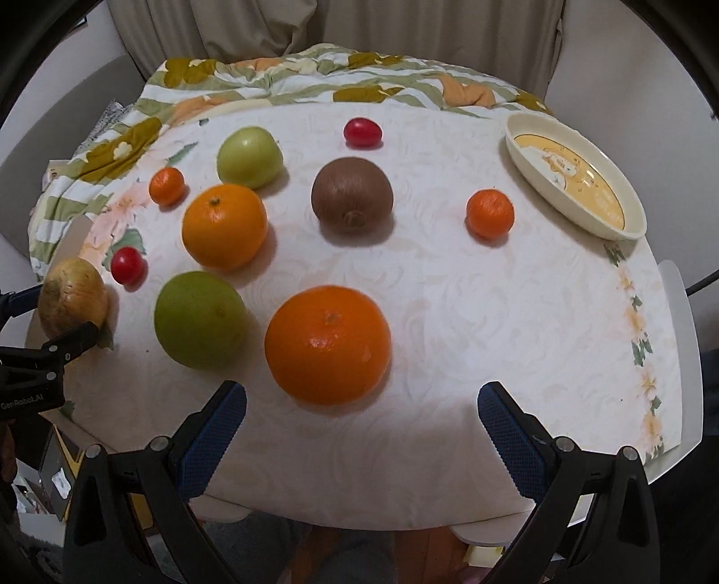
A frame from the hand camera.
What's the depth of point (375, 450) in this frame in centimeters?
12.7
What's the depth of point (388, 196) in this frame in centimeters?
16.2
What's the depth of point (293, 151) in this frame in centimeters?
22.6
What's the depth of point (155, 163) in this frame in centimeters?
23.9
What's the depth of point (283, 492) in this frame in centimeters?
11.5
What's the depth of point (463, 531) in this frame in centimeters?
10.3
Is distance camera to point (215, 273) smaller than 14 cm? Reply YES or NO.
NO.
